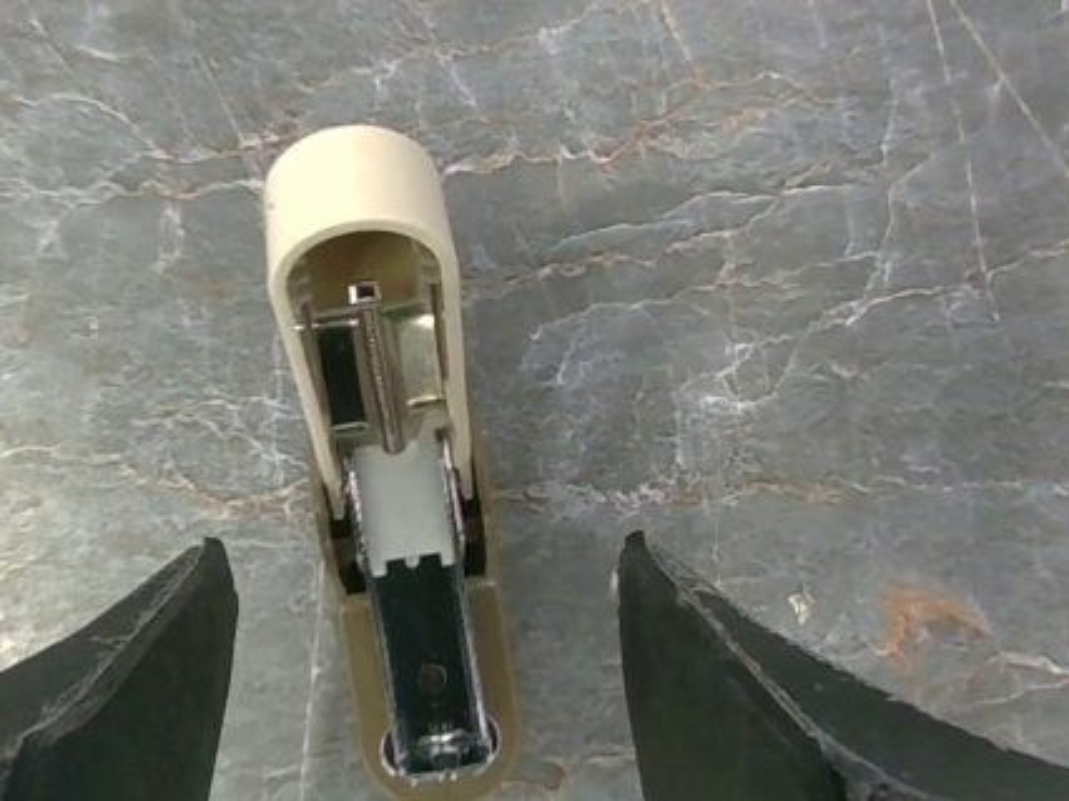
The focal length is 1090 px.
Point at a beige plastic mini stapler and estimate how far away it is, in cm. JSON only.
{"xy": [357, 214], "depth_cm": 12.4}
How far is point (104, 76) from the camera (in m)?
0.191
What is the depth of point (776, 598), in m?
0.188
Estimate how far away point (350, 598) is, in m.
0.175
